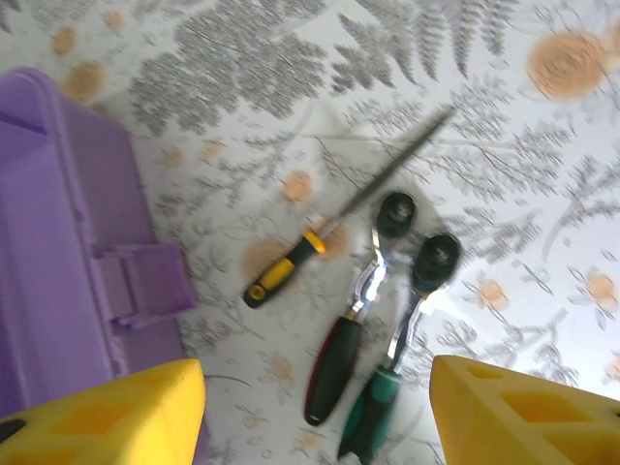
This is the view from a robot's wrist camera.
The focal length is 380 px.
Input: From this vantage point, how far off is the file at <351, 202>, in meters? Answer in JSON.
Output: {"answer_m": 0.24}
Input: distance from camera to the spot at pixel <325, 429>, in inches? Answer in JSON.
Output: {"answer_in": 9}
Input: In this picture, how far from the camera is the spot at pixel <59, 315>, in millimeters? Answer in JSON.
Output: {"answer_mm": 280}
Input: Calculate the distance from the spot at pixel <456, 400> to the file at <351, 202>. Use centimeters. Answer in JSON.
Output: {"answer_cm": 17}
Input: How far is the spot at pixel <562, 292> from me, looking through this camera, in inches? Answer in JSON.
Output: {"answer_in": 8}
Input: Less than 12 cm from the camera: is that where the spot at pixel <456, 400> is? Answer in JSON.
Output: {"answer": true}
